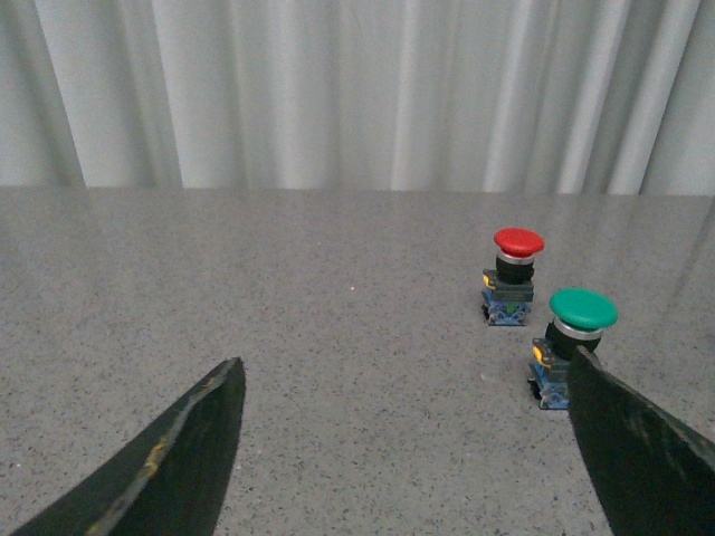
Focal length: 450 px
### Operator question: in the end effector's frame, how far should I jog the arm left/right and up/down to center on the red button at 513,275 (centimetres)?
Right 11.5 cm, down 10.7 cm.

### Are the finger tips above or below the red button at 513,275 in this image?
Below.

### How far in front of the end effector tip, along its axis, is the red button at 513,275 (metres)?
Roughly 0.227 m.

